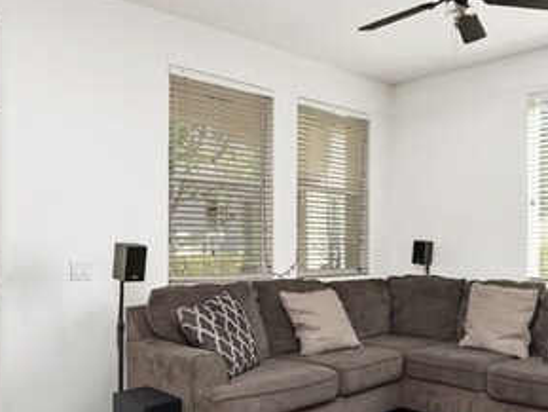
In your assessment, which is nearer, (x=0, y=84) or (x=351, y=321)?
(x=0, y=84)

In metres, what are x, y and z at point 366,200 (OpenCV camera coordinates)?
(0.91, -0.05, 5.28)

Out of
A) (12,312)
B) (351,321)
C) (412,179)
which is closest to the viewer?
(12,312)

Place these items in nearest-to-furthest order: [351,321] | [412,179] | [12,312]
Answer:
[12,312]
[351,321]
[412,179]

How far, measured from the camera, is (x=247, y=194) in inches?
174

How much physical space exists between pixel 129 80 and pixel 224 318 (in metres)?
1.66

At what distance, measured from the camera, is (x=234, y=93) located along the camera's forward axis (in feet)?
14.4

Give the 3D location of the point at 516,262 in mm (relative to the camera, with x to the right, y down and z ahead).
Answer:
(1984, 464, 4293)

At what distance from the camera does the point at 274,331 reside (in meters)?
3.89

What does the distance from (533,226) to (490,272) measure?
542 mm

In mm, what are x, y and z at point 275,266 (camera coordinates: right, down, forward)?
(41, 492, 4520)

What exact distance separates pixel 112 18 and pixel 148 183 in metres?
1.05

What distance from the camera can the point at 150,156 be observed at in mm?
3912

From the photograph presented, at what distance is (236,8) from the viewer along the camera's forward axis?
386 cm

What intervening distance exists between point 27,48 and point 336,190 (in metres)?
2.60

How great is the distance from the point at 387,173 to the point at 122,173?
2658 millimetres

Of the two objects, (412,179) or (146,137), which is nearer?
(146,137)

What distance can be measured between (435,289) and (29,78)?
124 inches

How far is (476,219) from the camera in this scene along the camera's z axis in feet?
15.2

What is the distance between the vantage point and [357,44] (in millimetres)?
4389

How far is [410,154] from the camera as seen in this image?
527 centimetres

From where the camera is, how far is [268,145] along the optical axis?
453 cm
